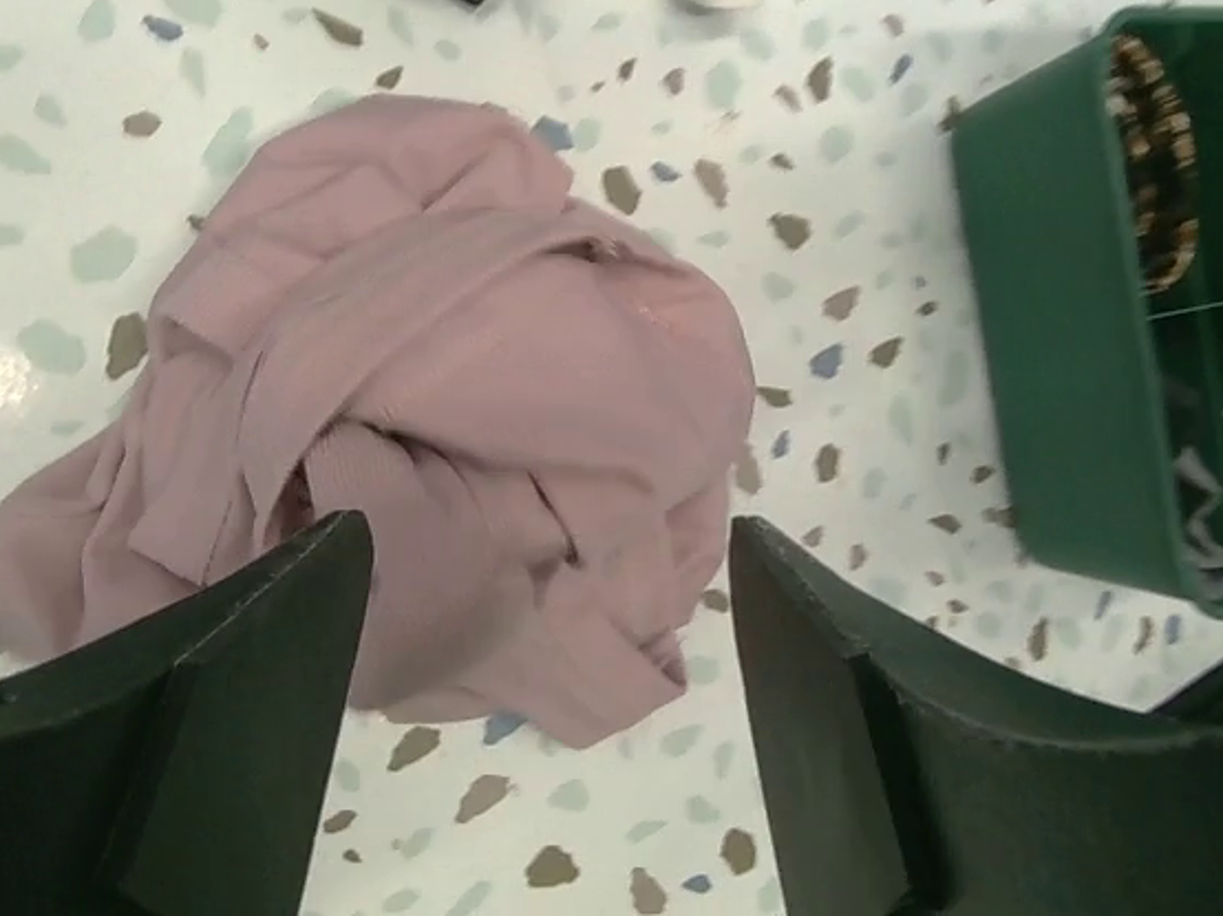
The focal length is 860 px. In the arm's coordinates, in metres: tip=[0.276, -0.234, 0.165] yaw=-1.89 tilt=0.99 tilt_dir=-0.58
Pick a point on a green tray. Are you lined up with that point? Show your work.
Green tray: pixel (1078, 343)
Going straight down, the gripper lands at: (398, 507)
Gap right in the picture ≈ 0.254 m
Gap up in the picture ≈ 0.064 m
Picture right, in the arm's axes = (cos(yaw), sin(yaw)) = (cos(-1.89), sin(-1.89)) = (-0.314, -0.949)
Picture up, in the arm's axes = (-sin(yaw), cos(yaw)) = (0.949, -0.314)
Move = gap right * picture right + gap up * picture up = 0.254 * (-0.314, -0.949) + 0.064 * (0.949, -0.314) = (-0.019, -0.261) m
Target = tip + move = (0.276, -0.234) + (-0.019, -0.261) = (0.257, -0.495) m
Distance to move = sqrt((-0.019)^2 + (-0.261)^2) = 0.262 m
Lined up (within 0.02 m)? 0.262 >= 0.02, so no
